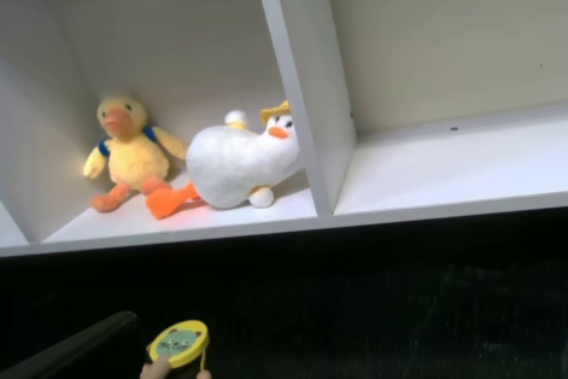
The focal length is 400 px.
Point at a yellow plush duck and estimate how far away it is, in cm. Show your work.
Pixel: (127, 150)
Endpoints: (94, 149), (170, 167)
Span in the image = sqrt((170 - 94)^2 + (167 - 149)^2) = 78 px
Real span ≈ 8.2 cm
Depth = focal length * real span / span in the image = 400 * 8.2 / 78 = 42.1 cm
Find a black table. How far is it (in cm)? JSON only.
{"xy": [492, 281], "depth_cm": 31.9}
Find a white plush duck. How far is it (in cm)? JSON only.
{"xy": [241, 162], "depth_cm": 33.8}
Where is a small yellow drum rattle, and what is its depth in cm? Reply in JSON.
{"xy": [174, 351], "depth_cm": 32.0}
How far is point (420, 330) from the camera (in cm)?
29.5
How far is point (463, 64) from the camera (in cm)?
43.5
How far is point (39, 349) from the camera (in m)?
0.369
